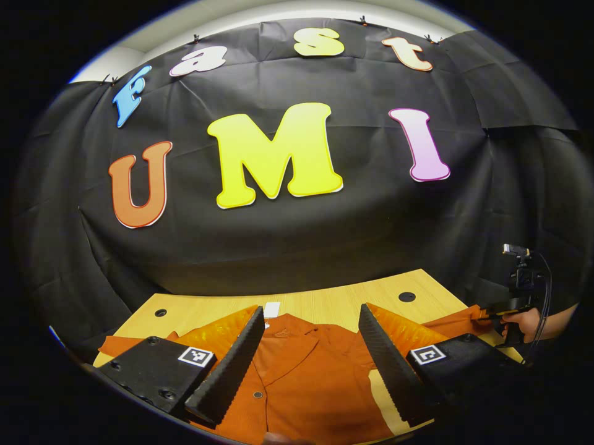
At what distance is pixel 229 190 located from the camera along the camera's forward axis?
53.9 cm

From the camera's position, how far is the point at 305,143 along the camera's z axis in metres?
0.516

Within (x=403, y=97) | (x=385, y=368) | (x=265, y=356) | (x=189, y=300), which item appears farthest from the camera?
(x=189, y=300)

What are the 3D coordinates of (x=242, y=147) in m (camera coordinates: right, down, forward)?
(-0.159, -0.242, 0.513)

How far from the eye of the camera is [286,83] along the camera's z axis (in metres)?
0.481

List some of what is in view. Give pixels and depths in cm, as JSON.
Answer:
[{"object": "light wooden table", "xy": [328, 305], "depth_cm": 53.4}]

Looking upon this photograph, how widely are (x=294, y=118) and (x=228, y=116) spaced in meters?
0.203

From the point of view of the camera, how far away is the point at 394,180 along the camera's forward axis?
1.755 ft

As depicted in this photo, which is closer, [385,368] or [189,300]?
[385,368]

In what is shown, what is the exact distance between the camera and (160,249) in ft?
1.862

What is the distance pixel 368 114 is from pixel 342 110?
0.083 meters

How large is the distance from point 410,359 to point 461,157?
80.4 cm

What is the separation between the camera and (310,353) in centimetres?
34.1

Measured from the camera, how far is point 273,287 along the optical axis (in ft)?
2.088

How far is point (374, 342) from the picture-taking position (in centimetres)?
9.3

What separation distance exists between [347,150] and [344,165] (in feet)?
0.177

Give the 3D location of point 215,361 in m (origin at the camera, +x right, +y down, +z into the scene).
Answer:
(-0.040, 0.071, 0.064)

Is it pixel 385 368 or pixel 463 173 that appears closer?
pixel 385 368
